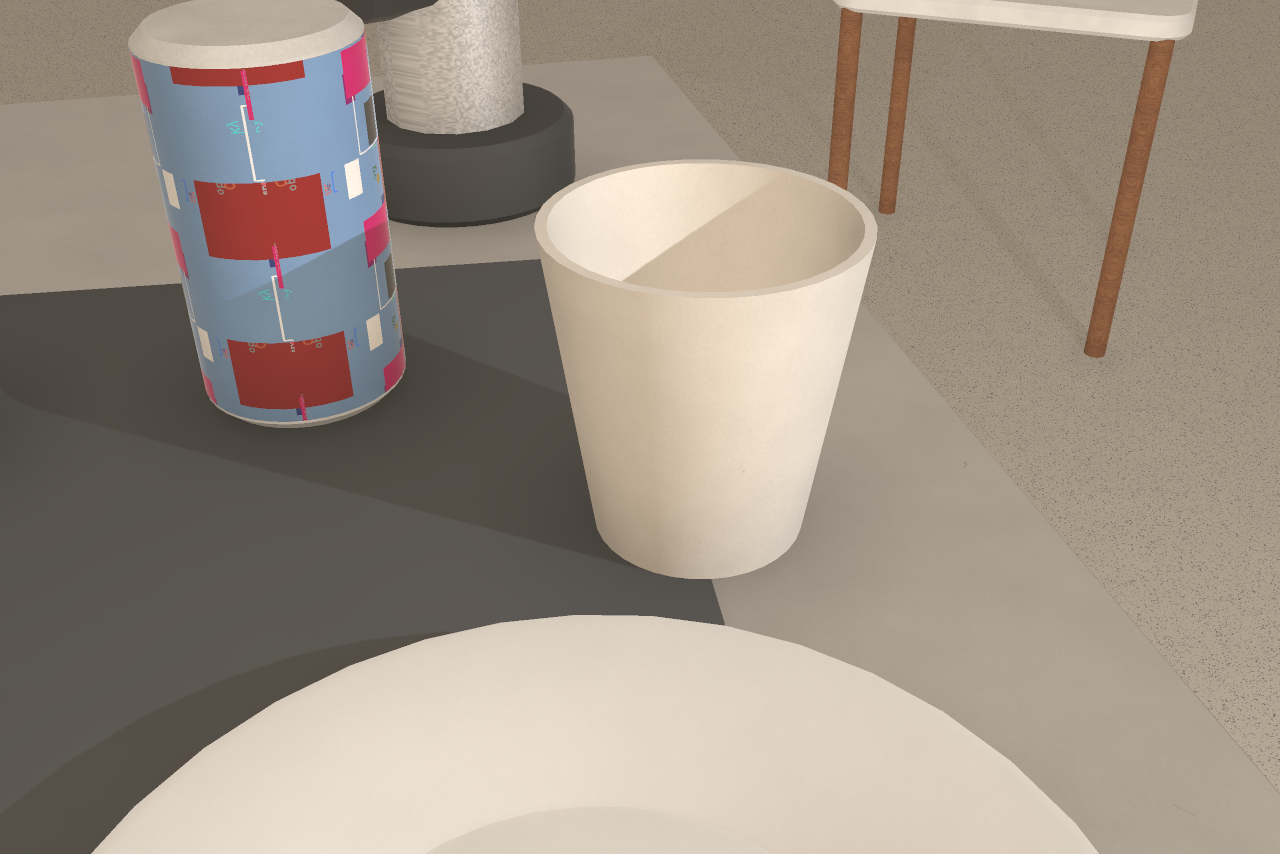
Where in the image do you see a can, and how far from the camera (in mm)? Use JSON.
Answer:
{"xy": [274, 203], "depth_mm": 356}

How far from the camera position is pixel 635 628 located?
29.2 centimetres

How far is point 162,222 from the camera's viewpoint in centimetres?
54.2

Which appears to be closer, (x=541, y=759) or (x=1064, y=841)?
(x=1064, y=841)

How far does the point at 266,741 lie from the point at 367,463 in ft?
0.43

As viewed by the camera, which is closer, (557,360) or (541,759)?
(541,759)

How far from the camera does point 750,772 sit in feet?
0.88

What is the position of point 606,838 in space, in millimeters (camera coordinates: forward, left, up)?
(260, 7, -86)

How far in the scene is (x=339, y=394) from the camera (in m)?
0.40

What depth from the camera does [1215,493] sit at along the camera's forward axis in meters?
1.45

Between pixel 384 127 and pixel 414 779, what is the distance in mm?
347

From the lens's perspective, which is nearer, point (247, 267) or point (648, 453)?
point (648, 453)

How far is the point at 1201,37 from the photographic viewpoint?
9.920ft

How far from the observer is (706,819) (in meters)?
0.26

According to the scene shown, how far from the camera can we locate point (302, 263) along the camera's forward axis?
1.208 feet

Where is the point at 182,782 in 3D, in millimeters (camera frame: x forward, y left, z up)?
(254, 93, -72)

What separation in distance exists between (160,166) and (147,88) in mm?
24

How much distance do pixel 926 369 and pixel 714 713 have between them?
4.815 ft
